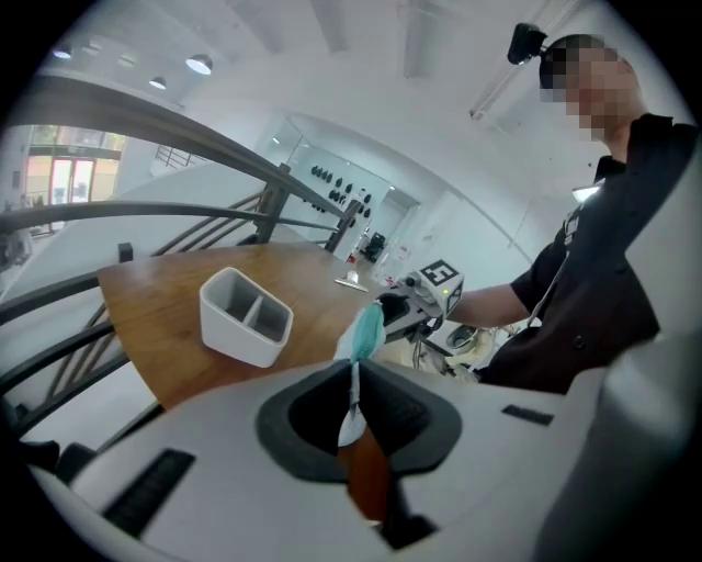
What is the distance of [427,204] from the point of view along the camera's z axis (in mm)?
3489

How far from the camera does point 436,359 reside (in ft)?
7.24

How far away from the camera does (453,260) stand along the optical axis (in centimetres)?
211.0

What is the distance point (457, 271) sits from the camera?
254mm

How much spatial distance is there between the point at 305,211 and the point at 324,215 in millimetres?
527

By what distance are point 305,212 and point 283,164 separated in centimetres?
183.2

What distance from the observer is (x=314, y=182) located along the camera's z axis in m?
3.92

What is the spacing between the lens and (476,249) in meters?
2.02

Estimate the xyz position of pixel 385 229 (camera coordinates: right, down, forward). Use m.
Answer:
(1.323, -1.912, 6.224)

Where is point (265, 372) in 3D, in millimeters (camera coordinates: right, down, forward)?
(-128, 140, 211)

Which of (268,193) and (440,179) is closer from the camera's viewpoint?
(440,179)

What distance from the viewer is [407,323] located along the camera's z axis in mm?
240

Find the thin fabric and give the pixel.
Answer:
(362, 330)

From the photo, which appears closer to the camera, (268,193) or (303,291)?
(303,291)

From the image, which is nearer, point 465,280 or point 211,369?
point 211,369

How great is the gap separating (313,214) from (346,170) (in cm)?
140.7

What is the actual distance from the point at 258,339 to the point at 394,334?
18.7cm

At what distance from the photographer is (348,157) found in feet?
11.60
